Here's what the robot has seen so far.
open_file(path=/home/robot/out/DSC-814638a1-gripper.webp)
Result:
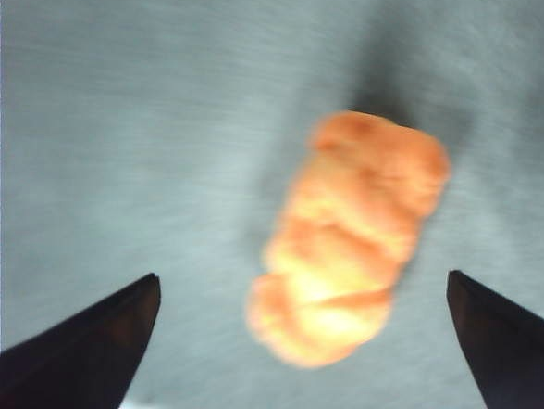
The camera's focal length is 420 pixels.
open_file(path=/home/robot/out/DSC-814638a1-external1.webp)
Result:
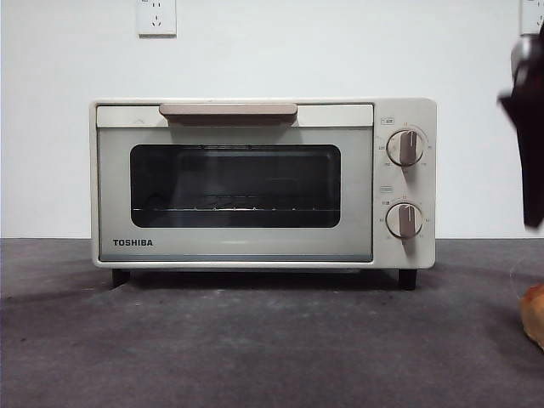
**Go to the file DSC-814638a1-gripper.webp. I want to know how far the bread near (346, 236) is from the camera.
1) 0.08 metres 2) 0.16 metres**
2)

